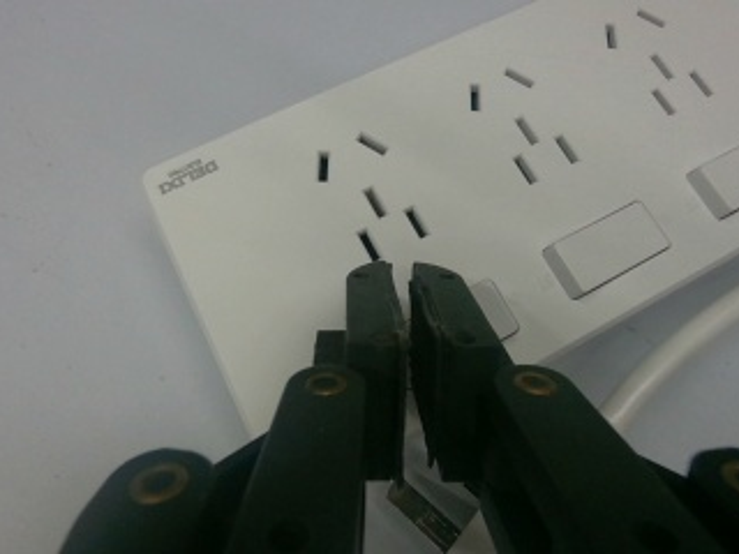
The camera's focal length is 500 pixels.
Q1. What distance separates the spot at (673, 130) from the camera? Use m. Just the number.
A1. 0.130

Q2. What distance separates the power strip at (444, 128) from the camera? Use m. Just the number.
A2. 0.128

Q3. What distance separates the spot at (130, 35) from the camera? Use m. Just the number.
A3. 0.160

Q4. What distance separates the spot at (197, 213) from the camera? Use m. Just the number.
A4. 0.118

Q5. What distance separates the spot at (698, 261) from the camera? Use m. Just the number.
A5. 0.121

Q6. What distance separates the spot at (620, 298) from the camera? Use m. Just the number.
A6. 0.118

